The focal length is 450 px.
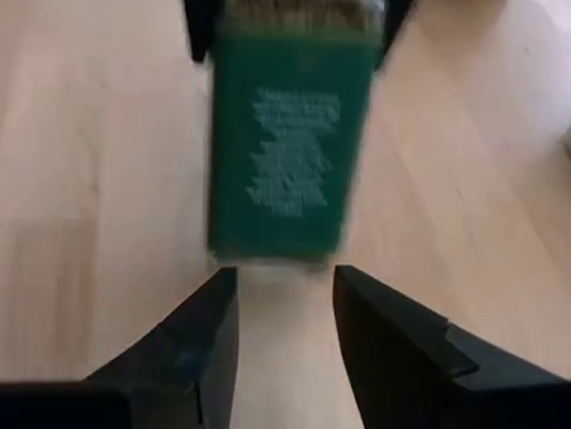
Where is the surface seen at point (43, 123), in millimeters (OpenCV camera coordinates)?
(-118, -44, 208)

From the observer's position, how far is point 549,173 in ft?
0.78

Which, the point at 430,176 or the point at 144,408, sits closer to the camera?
the point at 144,408

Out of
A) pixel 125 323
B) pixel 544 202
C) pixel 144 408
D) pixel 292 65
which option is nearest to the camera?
pixel 144 408

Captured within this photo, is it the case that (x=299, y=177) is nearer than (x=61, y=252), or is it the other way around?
(x=299, y=177)

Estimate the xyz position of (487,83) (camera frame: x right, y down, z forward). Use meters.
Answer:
(0.116, -0.076, 0.273)

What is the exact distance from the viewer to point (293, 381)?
0.16 m

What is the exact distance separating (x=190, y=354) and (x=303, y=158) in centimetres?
7.1

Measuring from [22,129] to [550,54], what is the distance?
1.023 ft

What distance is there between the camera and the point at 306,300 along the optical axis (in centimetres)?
17.8

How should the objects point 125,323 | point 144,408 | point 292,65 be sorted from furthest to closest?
point 125,323
point 292,65
point 144,408

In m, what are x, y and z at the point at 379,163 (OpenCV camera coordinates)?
(0.045, -0.024, 0.224)

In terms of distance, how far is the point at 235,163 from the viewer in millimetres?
121

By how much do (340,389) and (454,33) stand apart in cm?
24.0

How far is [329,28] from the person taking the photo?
110 mm

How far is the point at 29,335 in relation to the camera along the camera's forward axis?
0.15 meters

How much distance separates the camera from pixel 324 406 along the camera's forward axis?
15.7 centimetres

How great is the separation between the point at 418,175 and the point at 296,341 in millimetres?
105

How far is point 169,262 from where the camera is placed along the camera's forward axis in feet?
0.58

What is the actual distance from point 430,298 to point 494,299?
2.7 cm

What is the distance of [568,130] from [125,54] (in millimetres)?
233

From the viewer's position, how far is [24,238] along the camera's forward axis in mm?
173

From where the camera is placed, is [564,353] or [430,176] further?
[430,176]
